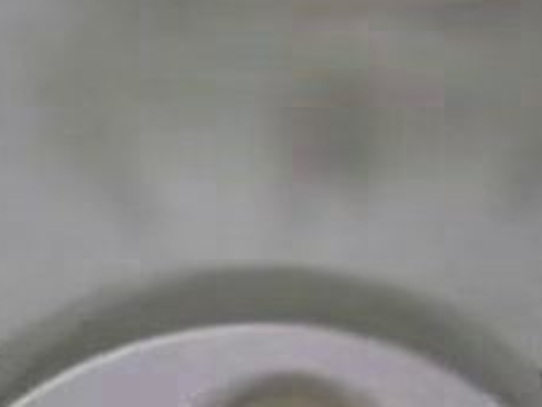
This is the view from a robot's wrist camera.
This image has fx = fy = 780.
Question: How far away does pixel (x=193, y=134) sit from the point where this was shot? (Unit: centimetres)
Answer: 33.0 cm

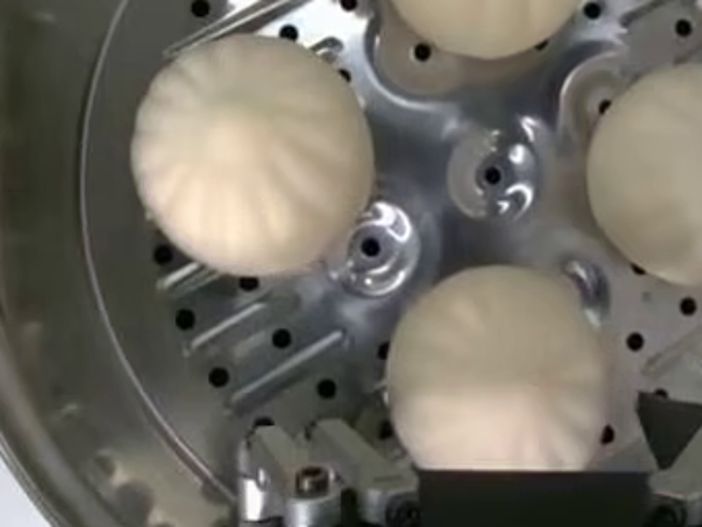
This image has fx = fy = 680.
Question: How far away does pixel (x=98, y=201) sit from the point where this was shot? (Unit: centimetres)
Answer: 24.3 cm

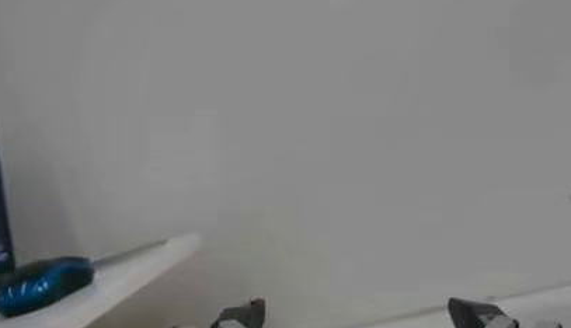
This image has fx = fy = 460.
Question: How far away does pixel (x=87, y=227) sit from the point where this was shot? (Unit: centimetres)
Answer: 77.6 cm

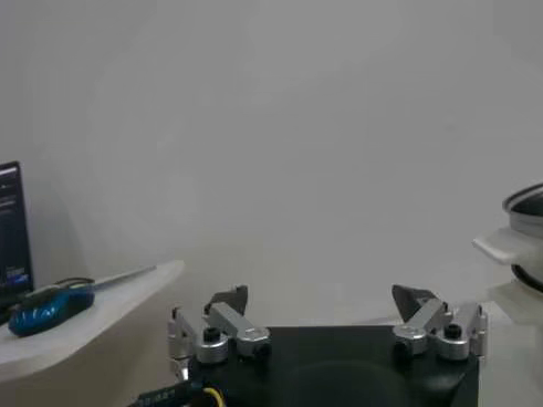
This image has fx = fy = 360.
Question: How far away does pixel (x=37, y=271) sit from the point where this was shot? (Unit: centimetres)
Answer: 79.6 cm

